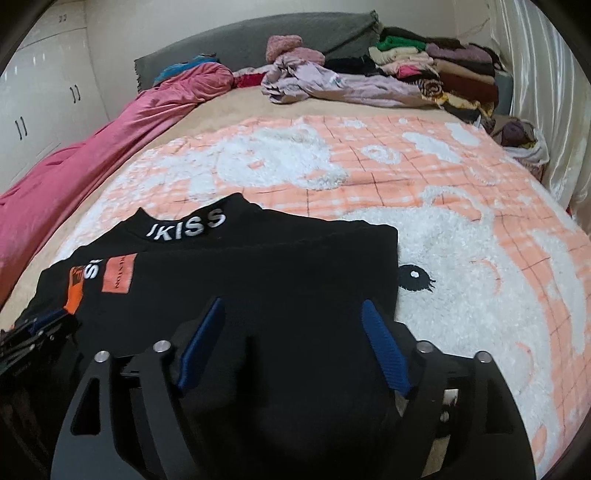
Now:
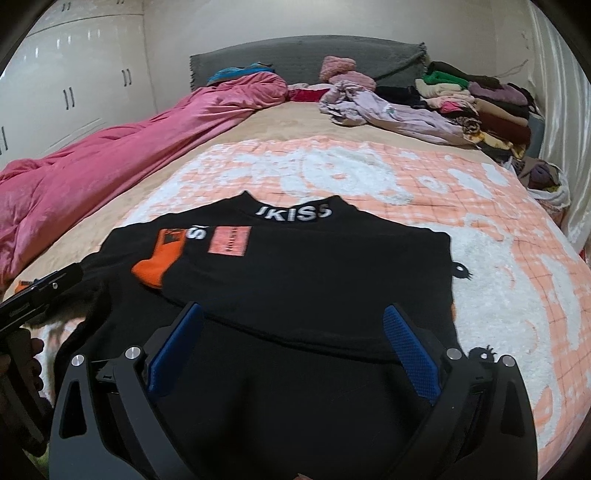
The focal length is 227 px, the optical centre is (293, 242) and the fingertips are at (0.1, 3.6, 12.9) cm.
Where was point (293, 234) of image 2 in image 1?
[177, 258]
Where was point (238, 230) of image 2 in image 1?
[125, 261]
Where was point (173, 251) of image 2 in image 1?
[77, 295]
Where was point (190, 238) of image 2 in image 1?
[85, 278]
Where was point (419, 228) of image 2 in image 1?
[347, 221]
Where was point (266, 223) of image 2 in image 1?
[155, 246]
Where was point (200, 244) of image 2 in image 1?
[94, 284]
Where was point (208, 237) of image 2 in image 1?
[100, 273]
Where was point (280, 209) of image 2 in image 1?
[169, 225]
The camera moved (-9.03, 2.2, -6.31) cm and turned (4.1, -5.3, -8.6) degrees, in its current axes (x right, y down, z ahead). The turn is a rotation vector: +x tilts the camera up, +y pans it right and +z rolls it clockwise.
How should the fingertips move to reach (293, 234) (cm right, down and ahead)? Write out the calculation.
Match in image 1: (177, 258)
Lens distortion: too large to triangulate
Estimated depth ≈ 25.6 cm
Right of the camera = (x − centre x) × depth / focal length = (293 − 293) × 25.6 / 227 = 0.0 cm
Down from the camera = (y − centre y) × depth / focal length = (234 − 242) × 25.6 / 227 = -0.9 cm
Offset = (right, down, depth) − fingertips = (0.0, -0.9, 25.6) − (0.1, 3.6, 12.9) = (-0.1, -4.5, 12.7) cm
Is that point where the fingertips would close? no
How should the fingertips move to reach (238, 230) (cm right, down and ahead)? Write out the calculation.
Match in image 1: (125, 261)
Lens distortion: too large to triangulate
Estimated depth ≈ 26.2 cm
Right of the camera ≈ -6.5 cm
Down from the camera ≈ -1.4 cm
Offset = (right, down, depth) − fingertips = (-6.5, -1.4, 26.2) − (0.1, 3.6, 12.9) = (-6.6, -5.0, 13.3) cm
Is that point where the fingertips would close? no
